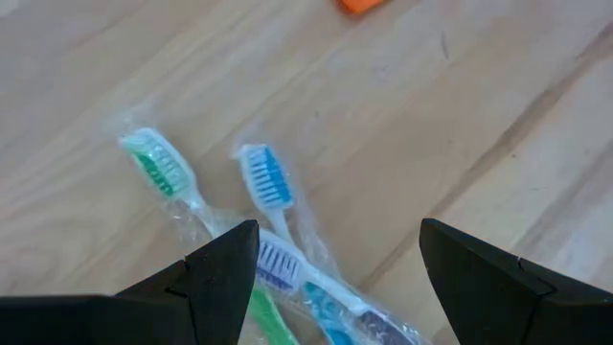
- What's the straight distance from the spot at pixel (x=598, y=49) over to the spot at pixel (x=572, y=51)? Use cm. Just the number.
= 1.7
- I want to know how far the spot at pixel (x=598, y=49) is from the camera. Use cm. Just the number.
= 17.4
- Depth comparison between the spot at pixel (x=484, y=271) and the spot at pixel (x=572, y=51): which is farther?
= spot at pixel (x=572, y=51)
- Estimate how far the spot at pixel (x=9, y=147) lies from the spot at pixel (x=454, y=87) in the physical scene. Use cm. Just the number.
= 20.0
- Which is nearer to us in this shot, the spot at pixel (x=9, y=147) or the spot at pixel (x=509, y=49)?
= spot at pixel (x=9, y=147)
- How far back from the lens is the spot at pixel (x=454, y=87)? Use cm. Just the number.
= 15.8
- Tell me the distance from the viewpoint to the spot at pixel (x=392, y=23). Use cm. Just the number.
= 15.2
